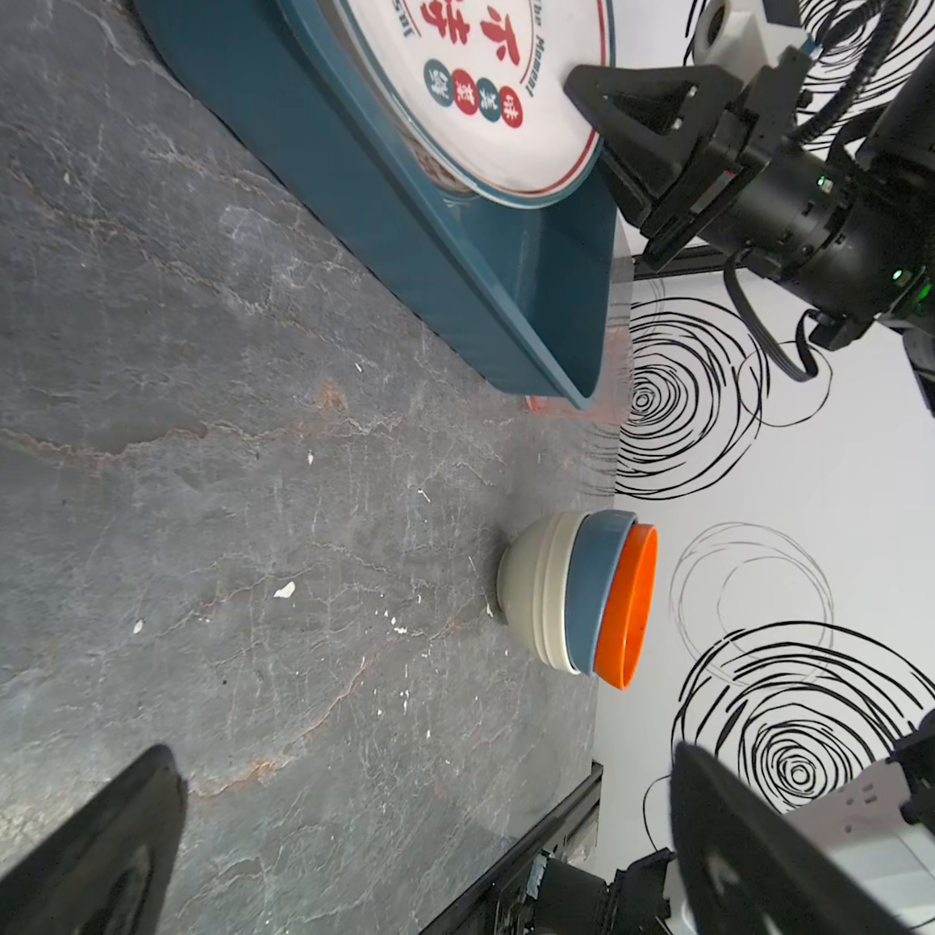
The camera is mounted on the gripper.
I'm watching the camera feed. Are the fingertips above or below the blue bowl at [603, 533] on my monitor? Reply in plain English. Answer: In the image, the fingertips are below the blue bowl at [603, 533].
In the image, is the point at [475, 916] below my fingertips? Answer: Yes.
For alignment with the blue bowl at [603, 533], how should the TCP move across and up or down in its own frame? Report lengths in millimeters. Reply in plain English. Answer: The sideways and vertical offset from the gripper's axis to the blue bowl at [603, 533] is 125 mm to the right and 122 mm down.
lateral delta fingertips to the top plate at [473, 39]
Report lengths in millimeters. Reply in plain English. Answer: Taken left-right from the claw, the top plate at [473, 39] is located 26 mm to the right.
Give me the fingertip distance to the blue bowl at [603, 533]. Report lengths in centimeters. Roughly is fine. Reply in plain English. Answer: The gap from the gripper tips to the blue bowl at [603, 533] is around 30 cm.
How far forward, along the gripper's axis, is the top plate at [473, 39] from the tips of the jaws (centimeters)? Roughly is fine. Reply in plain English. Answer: Only counting the approach direction, the top plate at [473, 39] is forward of the fingertip plane by 25 cm.
